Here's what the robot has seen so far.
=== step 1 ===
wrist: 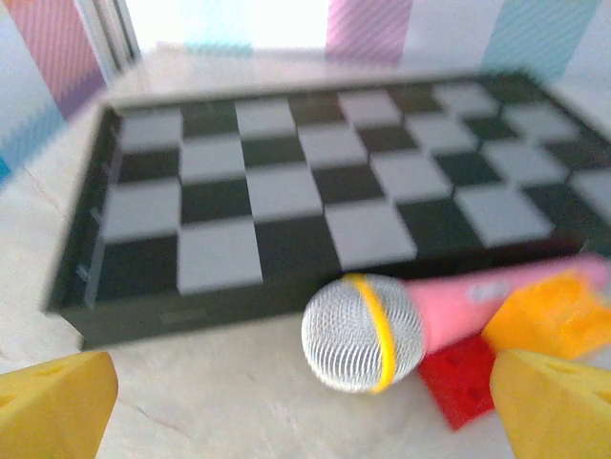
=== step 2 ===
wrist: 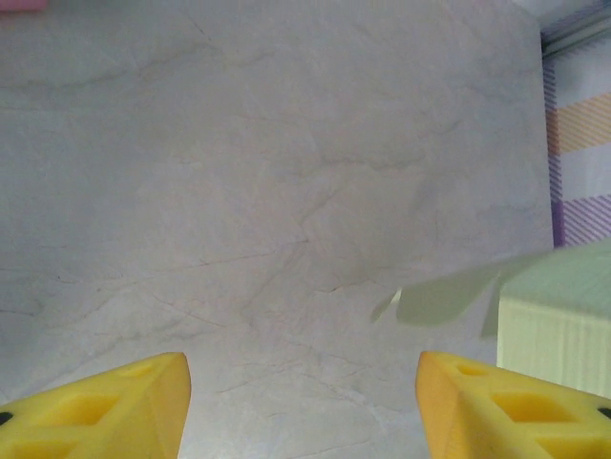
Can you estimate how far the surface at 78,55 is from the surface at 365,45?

Roughly 0.285 metres

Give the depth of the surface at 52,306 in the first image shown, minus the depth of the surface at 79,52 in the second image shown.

-0.091 metres

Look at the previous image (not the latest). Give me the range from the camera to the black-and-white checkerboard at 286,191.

Roughly 0.221 metres

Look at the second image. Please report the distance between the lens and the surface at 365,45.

Roughly 0.411 metres

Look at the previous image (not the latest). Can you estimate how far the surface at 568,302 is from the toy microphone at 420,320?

Roughly 0.058 metres

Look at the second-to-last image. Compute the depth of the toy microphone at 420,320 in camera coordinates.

Roughly 0.164 metres

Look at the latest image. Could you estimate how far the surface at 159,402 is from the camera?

Roughly 0.076 metres

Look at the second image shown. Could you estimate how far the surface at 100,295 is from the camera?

Roughly 0.251 metres

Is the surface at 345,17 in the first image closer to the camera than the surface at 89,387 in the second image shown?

No

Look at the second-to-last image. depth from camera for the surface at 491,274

Roughly 0.197 metres

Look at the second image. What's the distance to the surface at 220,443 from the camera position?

Roughly 0.284 metres

